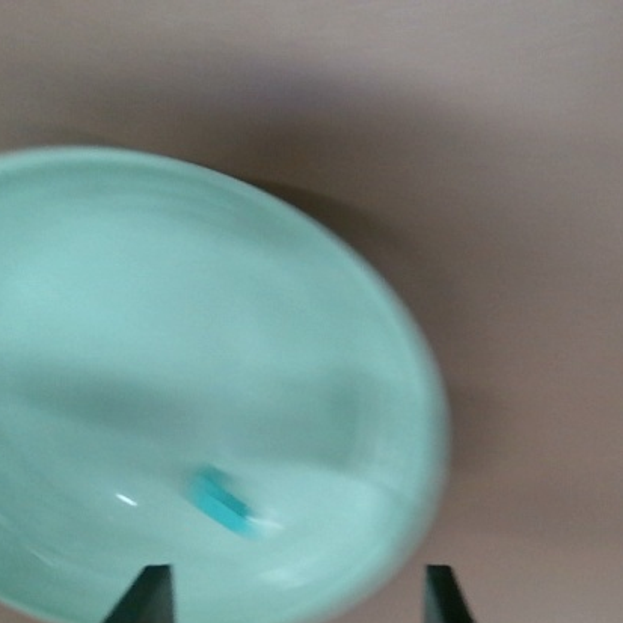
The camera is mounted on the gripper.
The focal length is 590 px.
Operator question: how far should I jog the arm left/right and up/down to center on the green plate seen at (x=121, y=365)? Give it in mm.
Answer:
66 millimetres to the left, 59 millimetres up
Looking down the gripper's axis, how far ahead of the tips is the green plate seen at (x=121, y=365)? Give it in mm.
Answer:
51 millimetres
